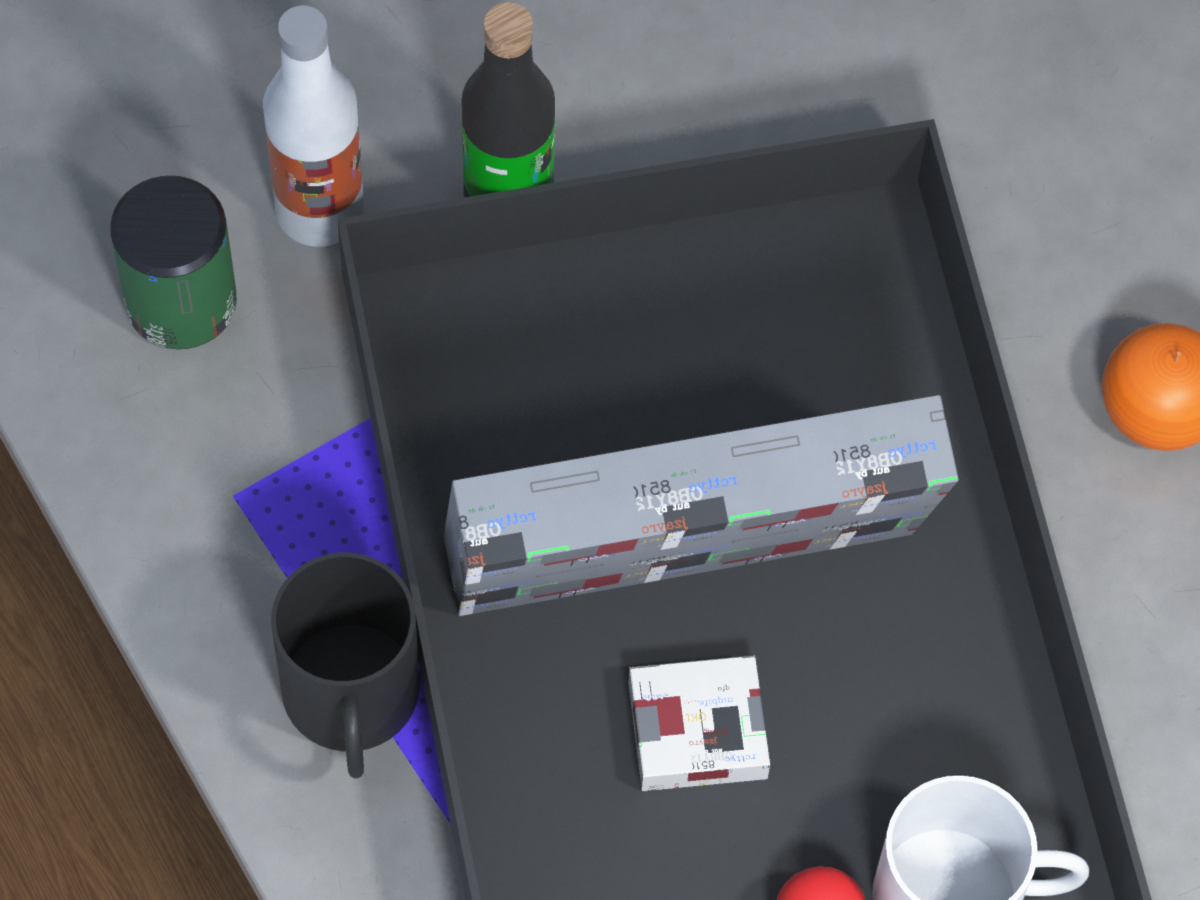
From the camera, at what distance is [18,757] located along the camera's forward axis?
123.43 inches

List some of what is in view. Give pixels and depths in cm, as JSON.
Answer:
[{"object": "mug", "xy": [346, 642], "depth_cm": 236.1}, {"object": "box", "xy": [696, 505], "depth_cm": 221.1}]

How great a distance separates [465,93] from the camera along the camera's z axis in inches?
93.40

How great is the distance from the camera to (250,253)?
248.4 centimetres

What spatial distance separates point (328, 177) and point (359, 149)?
3.2 cm

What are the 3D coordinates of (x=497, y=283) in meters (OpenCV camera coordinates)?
(-0.068, -0.111, 2.475)

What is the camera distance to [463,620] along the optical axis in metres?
2.371

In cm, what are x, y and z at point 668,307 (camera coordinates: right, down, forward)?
(4.6, -9.5, 247.0)

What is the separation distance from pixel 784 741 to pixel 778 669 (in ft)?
0.160

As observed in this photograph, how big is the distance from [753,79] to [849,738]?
1.596 ft

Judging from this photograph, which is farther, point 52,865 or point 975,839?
point 52,865

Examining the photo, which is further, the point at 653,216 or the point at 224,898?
the point at 224,898

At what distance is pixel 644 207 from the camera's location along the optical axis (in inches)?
97.31

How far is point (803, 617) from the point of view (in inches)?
93.59

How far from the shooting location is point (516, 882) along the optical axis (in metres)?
2.297

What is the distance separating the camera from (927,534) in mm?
2404

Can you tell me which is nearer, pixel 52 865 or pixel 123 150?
pixel 123 150

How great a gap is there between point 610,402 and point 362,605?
0.748 feet
